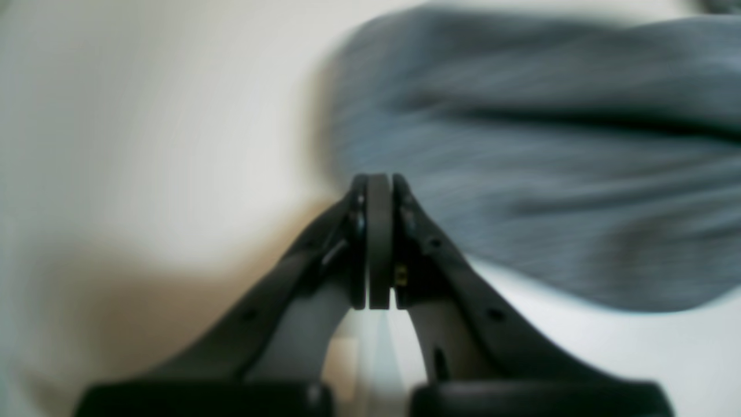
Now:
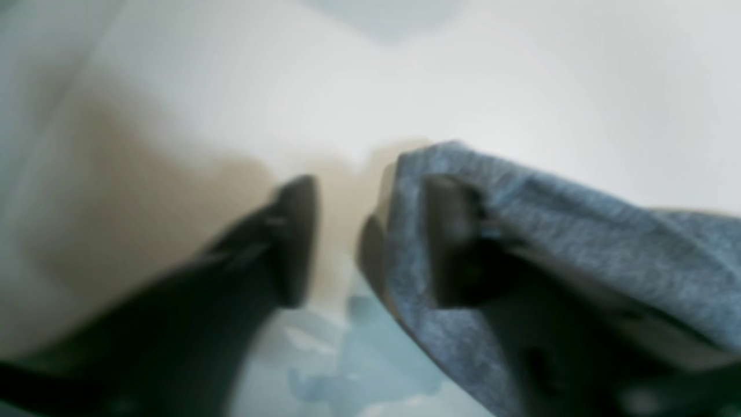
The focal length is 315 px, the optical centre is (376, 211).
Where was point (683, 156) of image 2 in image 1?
out of view
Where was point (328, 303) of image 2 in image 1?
[180, 93]
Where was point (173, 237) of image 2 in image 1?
[42, 59]
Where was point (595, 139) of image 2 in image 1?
out of view
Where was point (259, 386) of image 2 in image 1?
[100, 184]
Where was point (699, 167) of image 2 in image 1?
out of view
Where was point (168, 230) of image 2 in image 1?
[38, 55]
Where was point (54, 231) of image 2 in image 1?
out of view
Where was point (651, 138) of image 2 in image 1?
out of view
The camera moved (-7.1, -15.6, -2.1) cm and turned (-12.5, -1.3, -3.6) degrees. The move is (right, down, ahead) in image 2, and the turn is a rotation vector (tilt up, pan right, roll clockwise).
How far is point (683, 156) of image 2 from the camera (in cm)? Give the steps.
Match in image 1: out of view, so can't triangulate
Depth ≈ 15.6 cm
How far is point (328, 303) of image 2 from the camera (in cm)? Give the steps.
Match in image 1: (180, 93)
Lens distortion: small
Corrected for the turn = (180, 93) rotated by (12.5, 1.3, 3.6) degrees = (178, -5)
Shift in y = -5 − 303 = -308 px
Pixels from centre = -5 − 211 = -216 px
Depth = (focal length × move down − pixels from centre × move ahead) ÷ shift = (315 × (-15.6) − (-216) × (-2.1)) ÷ (-308) = (-4914 − 453.6) ÷ (-308) = -5367.6 ÷ (-308) = 17.4 cm
